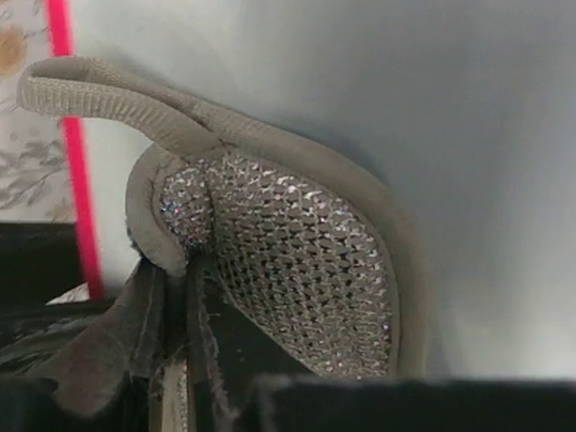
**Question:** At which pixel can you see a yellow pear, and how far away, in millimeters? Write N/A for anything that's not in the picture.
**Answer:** N/A

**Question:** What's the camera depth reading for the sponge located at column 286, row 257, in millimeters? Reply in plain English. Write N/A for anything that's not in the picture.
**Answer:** Somewhere near 135 millimetres.

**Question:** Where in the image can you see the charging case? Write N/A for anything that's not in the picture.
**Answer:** N/A

